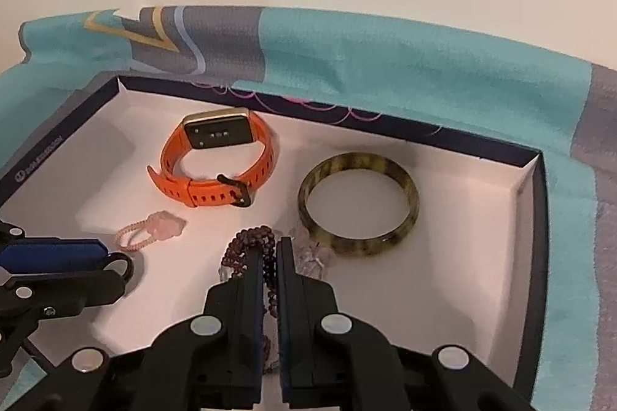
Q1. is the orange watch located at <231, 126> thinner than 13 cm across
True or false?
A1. True.

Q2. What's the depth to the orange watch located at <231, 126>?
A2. 22.7 cm.

